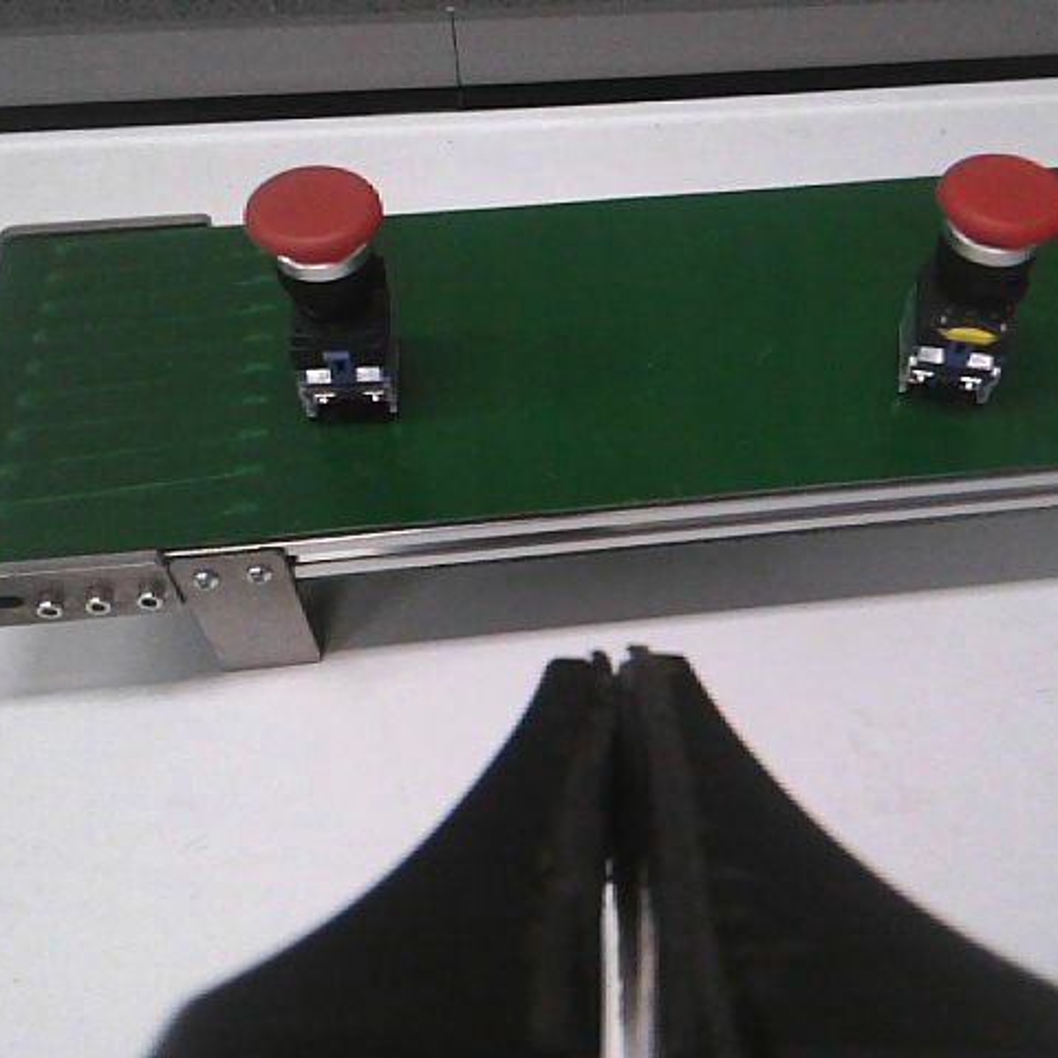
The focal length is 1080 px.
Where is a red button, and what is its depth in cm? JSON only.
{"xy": [311, 214], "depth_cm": 30.2}
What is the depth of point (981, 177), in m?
0.32
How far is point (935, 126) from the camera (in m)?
0.57
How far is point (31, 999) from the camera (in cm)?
31.0
